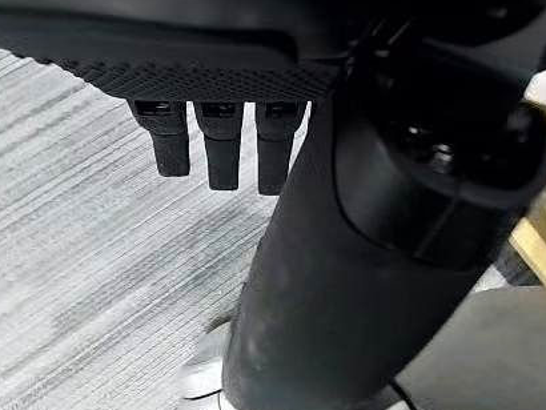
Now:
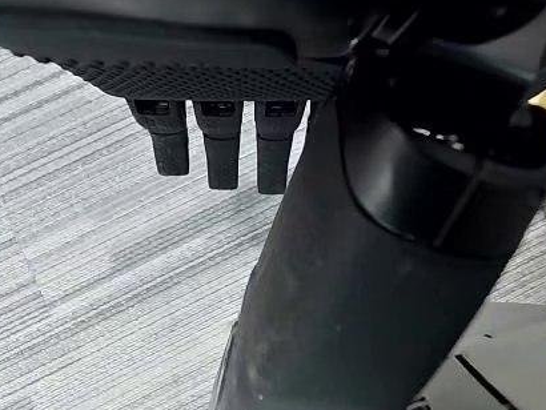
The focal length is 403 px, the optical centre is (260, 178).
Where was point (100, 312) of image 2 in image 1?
[48, 381]
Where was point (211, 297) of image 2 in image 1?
[163, 344]
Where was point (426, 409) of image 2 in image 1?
hidden
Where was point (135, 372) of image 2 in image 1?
out of view
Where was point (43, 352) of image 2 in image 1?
out of view
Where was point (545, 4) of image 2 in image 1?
on the gripper
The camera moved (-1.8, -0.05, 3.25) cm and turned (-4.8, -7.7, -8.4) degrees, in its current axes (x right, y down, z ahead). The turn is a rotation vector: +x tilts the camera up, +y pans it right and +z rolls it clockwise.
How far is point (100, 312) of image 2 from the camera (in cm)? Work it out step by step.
Same point in image 1: (48, 381)
Lens distortion: small
Corrected for the turn = (48, 381) rotated by (4.8, 7.7, 8.4) degrees = (97, 304)
Disparity in y = 304 - 312 = -8 px, too small to triangulate
Depth by eye ≈ 53.8 cm
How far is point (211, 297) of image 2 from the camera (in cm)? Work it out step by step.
Same point in image 1: (163, 344)
Lens distortion: small
Corrected for the turn = (163, 344) rotated by (4.8, 7.7, 8.4) degrees = (201, 291)
Disparity in x = 201 - 211 = -10 px
Pixels from centre = 201 - 260 = -59 px
Depth = (focal length * move right - pixels from centre * move ahead) / disparity = (403 * (-1.8) - (-59) * 3.25) / (-10) = (-725.4 - (-191.75)) / (-10) = -533.65 / (-10) = 53.4 cm
